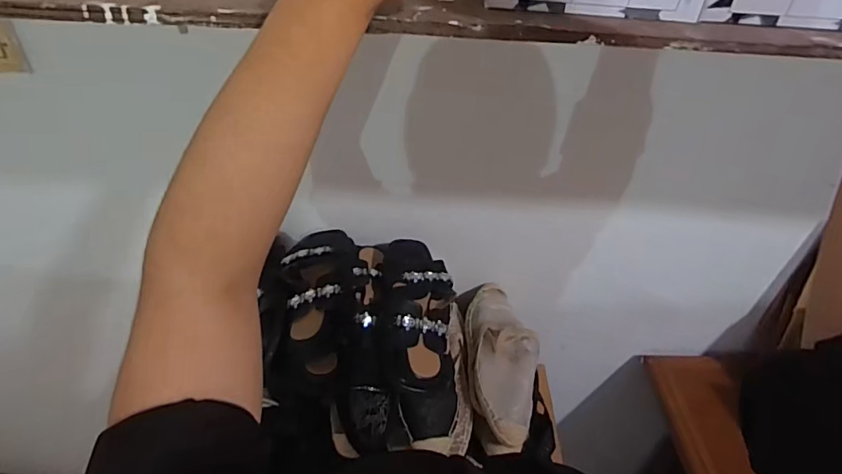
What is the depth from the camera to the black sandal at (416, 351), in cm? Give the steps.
Edges: (416, 240), (421, 441)
True size parallel to the image plane ≈ 29.8 cm
Size in pixels = √((421 − 416)² + (441 − 240)²) = 201 px
Focal length ≈ 480 px
Distance = focal length × true size / size in pixels = 480 × 29.8 / 201 = 71.2 cm
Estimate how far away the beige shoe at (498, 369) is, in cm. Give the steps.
Edges: (493, 284), (513, 452)
True size parallel to the image plane ≈ 27.4 cm
Size in pixels = √((513 − 493)² + (452 − 284)²) = 169 px
Distance = focal length × true size / size in pixels = 480 × 27.4 / 169 = 77.8 cm
